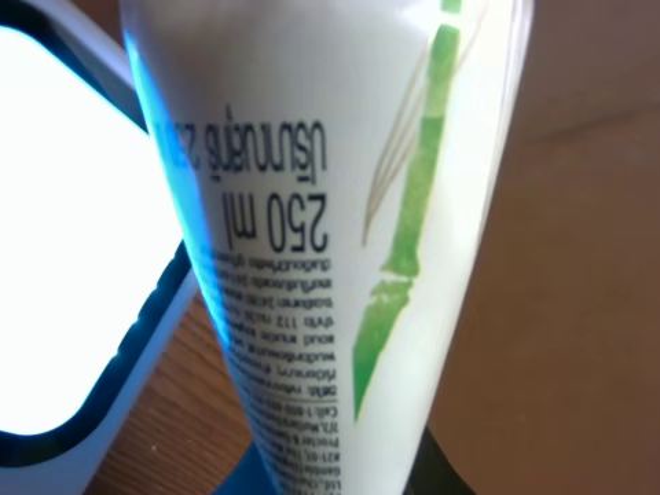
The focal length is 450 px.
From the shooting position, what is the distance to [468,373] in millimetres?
271

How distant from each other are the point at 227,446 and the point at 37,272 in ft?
0.503

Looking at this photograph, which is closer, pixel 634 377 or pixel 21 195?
pixel 21 195

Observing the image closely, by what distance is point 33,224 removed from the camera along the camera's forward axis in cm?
9.7

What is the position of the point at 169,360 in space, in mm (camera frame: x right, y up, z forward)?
(-72, -51, 204)

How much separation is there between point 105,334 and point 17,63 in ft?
0.203

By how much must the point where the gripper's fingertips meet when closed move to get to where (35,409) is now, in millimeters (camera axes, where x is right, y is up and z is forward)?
(-68, -1, 4)

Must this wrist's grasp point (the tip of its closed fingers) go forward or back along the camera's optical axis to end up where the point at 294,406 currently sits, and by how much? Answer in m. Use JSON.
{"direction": "back", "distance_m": 0.034}

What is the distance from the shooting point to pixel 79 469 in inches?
4.19

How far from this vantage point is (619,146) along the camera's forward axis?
0.153 metres

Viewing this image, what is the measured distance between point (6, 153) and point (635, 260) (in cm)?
21.8

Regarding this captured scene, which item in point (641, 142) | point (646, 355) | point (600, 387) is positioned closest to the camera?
point (641, 142)

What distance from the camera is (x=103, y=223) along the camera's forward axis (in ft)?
0.352

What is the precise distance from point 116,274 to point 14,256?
2.1cm

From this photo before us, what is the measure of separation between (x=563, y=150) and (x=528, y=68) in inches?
1.37

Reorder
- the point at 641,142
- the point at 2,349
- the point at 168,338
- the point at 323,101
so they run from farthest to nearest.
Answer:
the point at 641,142 > the point at 168,338 > the point at 2,349 > the point at 323,101

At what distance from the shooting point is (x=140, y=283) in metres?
0.115

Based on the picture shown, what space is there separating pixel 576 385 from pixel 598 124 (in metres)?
0.168

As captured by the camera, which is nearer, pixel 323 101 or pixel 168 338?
pixel 323 101

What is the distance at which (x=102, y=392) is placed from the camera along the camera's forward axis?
10.9 cm

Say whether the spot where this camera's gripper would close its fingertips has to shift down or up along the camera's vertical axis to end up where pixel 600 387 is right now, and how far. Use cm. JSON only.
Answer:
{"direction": "down", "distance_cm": 4.5}

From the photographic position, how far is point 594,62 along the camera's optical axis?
0.137 metres

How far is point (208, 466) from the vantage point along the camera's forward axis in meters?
0.209

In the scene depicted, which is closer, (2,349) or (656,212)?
(2,349)

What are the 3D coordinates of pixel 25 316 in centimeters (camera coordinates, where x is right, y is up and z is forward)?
(-6.5, -1.5, 9.7)

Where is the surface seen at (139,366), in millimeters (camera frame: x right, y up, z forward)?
(-49, -30, 116)

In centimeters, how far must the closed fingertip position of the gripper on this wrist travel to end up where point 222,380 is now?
14.7
